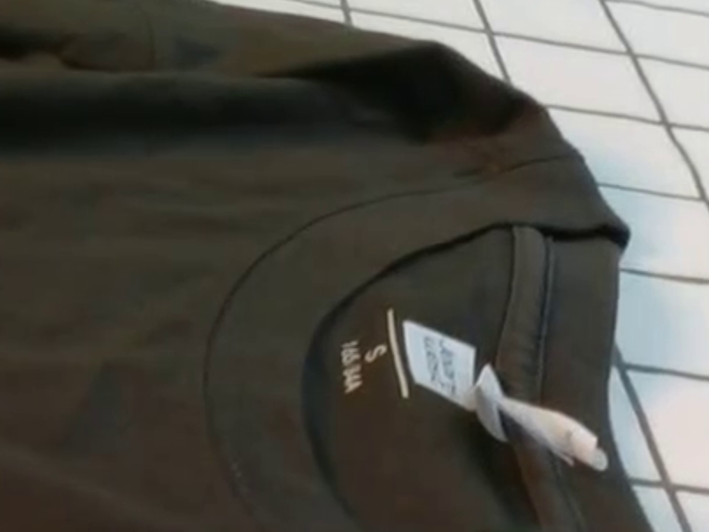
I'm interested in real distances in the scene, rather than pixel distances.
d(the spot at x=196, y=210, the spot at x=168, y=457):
0.08 m
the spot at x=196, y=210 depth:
0.38 m
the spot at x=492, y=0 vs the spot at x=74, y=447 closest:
The spot at x=74, y=447
